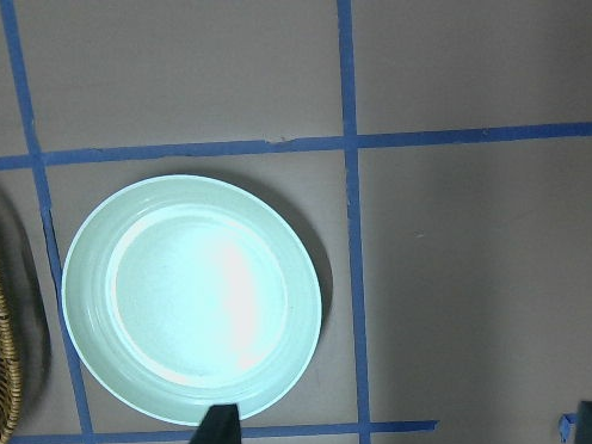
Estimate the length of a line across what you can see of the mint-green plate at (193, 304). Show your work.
Actual size: about 19.6 cm
Opposite edges: (65, 316), (316, 281)
Size in pixels = sqrt((316 - 65)^2 + (316 - 281)^2) = 253 px
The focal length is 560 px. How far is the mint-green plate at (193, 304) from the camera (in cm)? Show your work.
Distance = focal length * actual size / size in pixels = 560 * 19.6 / 253 = 43.4 cm
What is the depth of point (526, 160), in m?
0.42
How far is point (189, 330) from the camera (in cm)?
45.0
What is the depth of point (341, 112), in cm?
41.1
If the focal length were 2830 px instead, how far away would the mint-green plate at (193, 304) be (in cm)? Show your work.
Distance = focal length * actual size / size in pixels = 2830 * 19.6 / 253 = 219.2 cm
